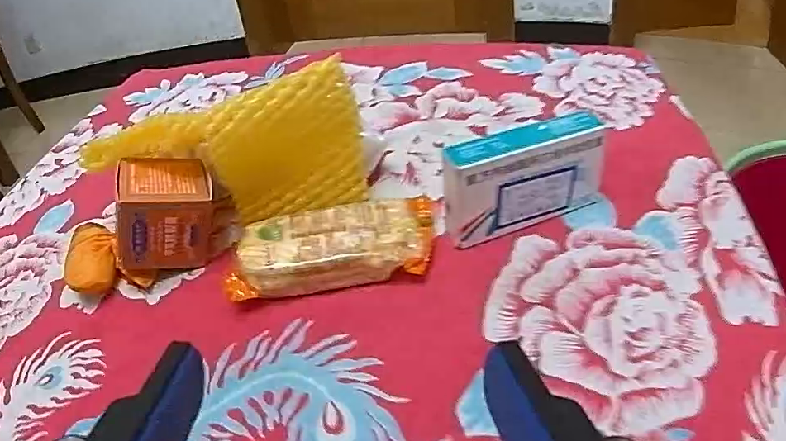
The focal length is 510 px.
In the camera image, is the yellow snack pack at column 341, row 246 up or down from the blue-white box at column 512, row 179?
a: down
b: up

a: down

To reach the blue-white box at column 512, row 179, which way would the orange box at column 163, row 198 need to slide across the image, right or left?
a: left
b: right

b: right

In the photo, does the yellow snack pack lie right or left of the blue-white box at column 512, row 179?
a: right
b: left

b: left

